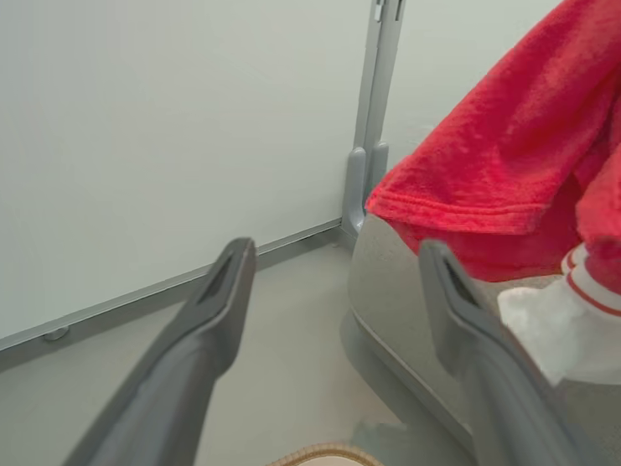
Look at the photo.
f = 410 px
Query: What is the depth value of the surface at (183, 15)?
Result: 49.9 centimetres.
Query: depth from camera for the surface at (278, 156)
Result: 70.0 centimetres.
Query: In this image, which is closer: the surface at (32, 301) or the surface at (517, 421)?
Result: The surface at (517, 421).
Query: closer to camera: the surface at (12, 285) or the surface at (230, 315)?
Result: The surface at (230, 315).
Query: how far the surface at (183, 15) from the surface at (470, 373)
Result: 54.8 centimetres.
Query: how far is the surface at (12, 285) from the surface at (32, 301) in real life
Result: 3.8 centimetres.
